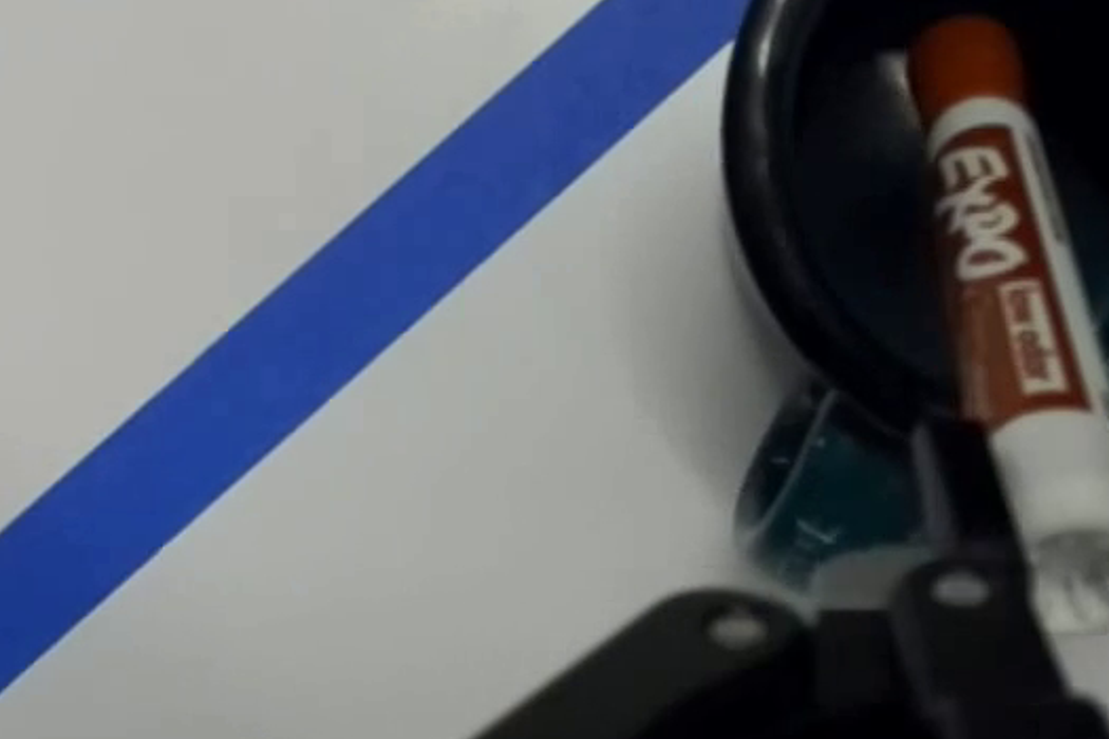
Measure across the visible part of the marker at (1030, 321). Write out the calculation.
Real span ≈ 1.7 cm
Edges: (956, 343), (1086, 306)
Apparent span = sqrt((1086 - 956)^2 + (343 - 306)^2) = 135 px
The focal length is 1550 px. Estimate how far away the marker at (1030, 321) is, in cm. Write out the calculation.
Depth = focal length * real span / apparent span = 1550 * 1.7 / 135 = 19.5 cm
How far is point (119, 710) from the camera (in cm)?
31.5
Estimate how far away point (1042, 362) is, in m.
0.189
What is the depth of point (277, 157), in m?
0.316
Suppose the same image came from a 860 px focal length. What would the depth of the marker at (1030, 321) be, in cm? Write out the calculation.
Depth = focal length * real span / apparent span = 860 * 1.7 / 135 = 10.8 cm
